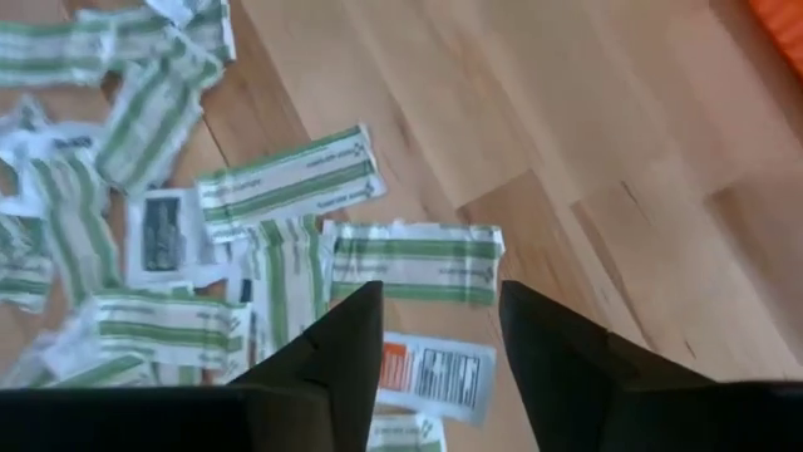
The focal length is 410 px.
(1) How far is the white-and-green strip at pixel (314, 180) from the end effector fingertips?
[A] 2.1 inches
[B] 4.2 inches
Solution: B
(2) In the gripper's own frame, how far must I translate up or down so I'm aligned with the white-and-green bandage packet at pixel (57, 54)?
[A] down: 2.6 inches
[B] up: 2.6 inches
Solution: B
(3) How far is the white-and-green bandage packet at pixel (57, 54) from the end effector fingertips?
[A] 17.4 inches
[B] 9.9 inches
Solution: B
